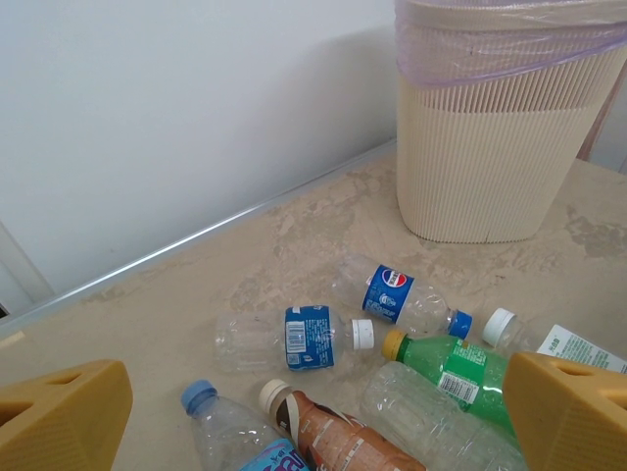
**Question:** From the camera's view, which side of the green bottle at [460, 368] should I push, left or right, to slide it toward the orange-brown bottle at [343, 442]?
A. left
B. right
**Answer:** B.

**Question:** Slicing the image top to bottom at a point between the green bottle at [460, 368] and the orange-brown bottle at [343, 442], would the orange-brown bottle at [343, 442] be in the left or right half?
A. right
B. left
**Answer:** B.

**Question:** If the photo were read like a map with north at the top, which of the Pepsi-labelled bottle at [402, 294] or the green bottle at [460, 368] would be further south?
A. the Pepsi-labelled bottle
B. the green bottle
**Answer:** B.

